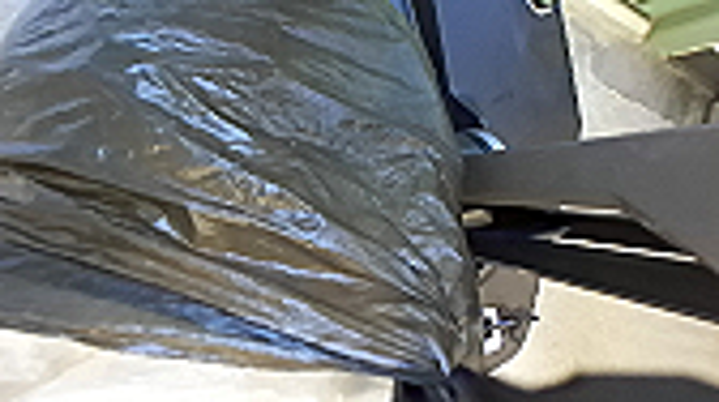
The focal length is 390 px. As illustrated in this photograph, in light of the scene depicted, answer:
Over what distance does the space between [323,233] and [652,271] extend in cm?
15.8

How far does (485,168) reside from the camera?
175 millimetres

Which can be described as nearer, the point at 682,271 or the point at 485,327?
the point at 682,271

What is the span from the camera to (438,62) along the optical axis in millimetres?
496

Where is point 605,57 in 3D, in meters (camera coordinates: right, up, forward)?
(0.644, 0.376, 1.014)

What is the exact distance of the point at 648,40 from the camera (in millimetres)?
1080

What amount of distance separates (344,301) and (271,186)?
51 millimetres

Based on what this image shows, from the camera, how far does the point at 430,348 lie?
0.380ft

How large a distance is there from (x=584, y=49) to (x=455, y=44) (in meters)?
0.68

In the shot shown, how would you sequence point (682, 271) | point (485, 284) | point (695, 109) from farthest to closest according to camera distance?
point (695, 109) > point (485, 284) > point (682, 271)

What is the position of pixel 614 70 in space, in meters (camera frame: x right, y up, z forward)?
(0.678, 0.348, 1.031)

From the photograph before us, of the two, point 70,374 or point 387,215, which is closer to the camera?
point 387,215

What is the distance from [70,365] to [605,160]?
755 millimetres

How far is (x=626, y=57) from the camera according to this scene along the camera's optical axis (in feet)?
3.44

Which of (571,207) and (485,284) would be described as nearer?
(571,207)

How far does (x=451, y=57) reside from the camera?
50.2 cm

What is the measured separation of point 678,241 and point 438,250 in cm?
7.0

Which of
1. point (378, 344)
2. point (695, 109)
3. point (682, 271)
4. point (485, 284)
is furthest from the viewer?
point (695, 109)

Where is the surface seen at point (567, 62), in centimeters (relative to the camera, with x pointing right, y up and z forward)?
(30.9, 20.8, 57.7)

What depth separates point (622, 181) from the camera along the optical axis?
125mm

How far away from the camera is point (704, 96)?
1.21m

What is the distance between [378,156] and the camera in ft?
0.51

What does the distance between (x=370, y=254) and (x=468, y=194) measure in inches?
3.11
